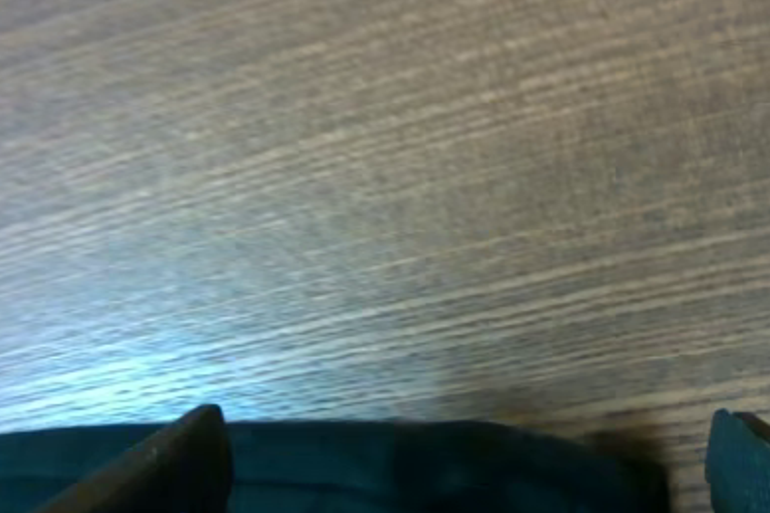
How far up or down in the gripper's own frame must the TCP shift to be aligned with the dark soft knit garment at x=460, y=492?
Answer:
down: 2.7 centimeters
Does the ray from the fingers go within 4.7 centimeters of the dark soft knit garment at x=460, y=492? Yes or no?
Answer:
yes
